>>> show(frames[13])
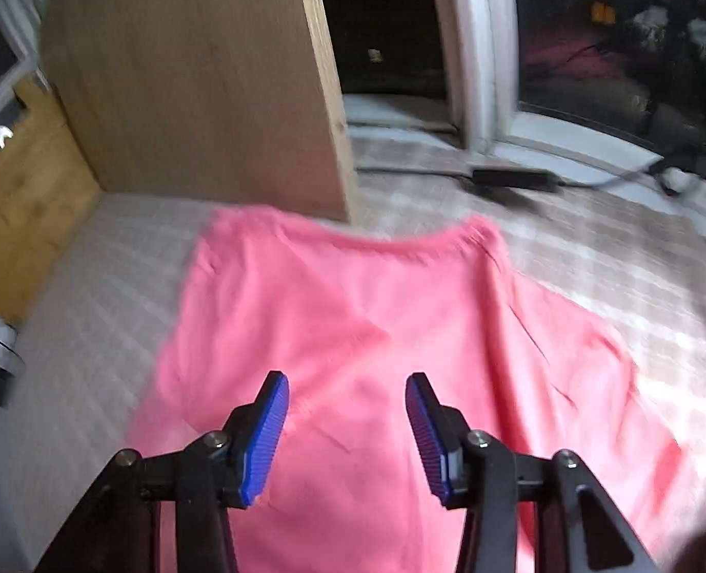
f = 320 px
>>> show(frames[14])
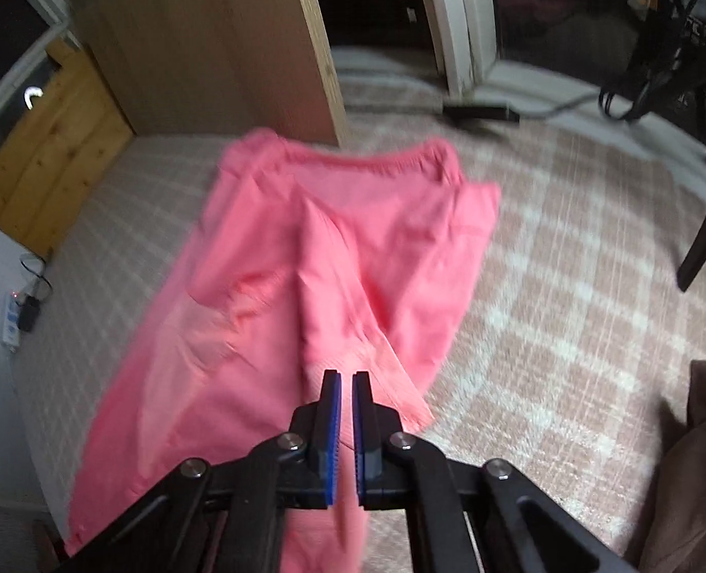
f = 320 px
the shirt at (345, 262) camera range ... 197mm.
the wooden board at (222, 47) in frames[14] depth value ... 215mm.
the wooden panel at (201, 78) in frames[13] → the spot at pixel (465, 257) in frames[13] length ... 283mm.
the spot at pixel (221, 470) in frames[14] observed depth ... 67mm.
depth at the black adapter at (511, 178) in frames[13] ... 218mm.
